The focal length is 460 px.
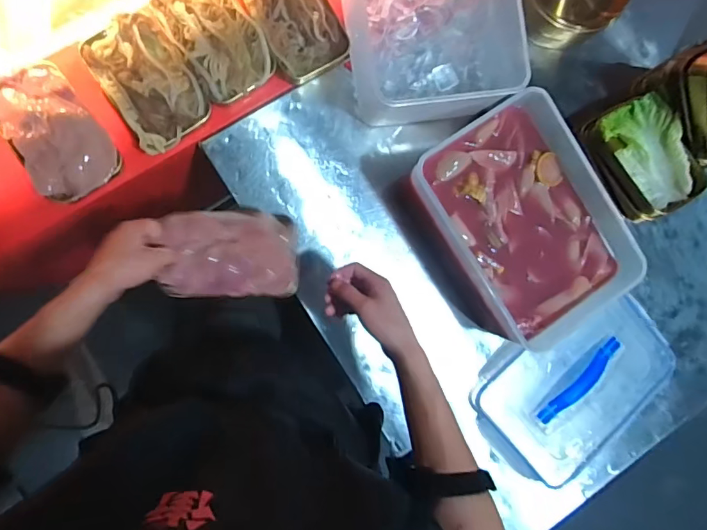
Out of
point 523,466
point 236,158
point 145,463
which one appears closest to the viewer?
point 145,463

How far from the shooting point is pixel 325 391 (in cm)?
53.8

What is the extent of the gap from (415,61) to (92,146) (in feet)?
1.576

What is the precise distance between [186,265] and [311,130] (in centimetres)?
28.4

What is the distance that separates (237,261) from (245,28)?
333mm

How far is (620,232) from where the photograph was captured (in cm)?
68.2

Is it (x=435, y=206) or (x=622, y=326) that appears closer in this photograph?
(x=435, y=206)

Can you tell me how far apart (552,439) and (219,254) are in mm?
602

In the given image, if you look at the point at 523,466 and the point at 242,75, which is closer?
the point at 242,75

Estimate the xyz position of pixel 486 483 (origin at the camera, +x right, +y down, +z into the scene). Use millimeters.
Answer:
(143, 237, 511)

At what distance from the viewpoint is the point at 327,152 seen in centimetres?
70.8

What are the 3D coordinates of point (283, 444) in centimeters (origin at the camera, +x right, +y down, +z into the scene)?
(-6.1, 15.3, 39.1)

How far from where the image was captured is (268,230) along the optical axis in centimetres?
59.2

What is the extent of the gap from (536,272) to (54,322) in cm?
61.3

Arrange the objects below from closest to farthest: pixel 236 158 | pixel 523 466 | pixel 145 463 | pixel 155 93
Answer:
pixel 145 463
pixel 155 93
pixel 236 158
pixel 523 466

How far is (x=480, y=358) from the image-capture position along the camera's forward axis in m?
0.782

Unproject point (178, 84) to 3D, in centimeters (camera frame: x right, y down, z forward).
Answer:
(-24.2, -24.8, 61.9)

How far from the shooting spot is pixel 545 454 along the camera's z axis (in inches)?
30.06

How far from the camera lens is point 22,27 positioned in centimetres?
72.9

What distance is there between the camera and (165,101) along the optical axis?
0.610 metres

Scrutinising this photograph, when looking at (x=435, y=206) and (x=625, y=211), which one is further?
(x=625, y=211)

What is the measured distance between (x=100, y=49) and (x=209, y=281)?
1.123 ft

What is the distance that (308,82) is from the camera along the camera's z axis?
69.4 centimetres
